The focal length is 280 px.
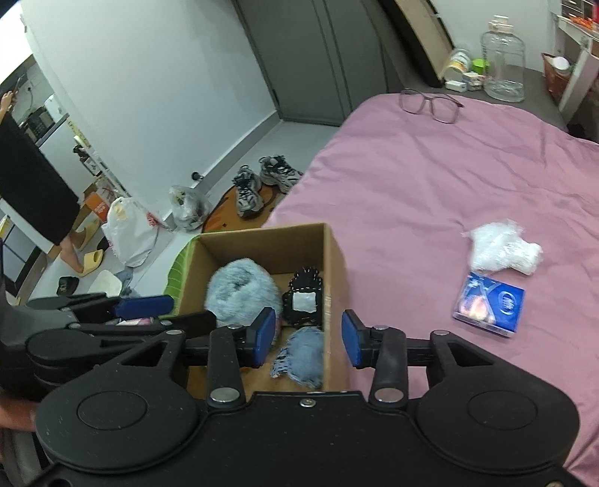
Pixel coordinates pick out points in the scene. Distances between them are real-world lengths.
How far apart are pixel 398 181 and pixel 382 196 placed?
0.039 m

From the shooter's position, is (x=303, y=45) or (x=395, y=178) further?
(x=303, y=45)

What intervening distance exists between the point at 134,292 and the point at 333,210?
110.2 cm

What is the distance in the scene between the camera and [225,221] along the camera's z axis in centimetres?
117.5

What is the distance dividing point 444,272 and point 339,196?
0.194 metres

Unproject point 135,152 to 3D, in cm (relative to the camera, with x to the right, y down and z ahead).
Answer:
(-74.5, -41.2, 100.0)

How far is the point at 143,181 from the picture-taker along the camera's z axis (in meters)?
1.081

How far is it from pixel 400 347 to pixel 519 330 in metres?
0.255

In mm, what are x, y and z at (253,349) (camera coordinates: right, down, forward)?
(-19, 36, 94)

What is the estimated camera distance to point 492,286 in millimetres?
252

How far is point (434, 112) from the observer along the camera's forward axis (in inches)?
18.28

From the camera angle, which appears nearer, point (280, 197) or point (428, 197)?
point (428, 197)

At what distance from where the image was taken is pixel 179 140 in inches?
45.34

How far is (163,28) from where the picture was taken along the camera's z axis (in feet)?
2.690

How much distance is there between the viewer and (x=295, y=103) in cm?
144.3

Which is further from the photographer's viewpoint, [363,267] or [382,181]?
[382,181]

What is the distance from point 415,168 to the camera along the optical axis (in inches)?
15.88
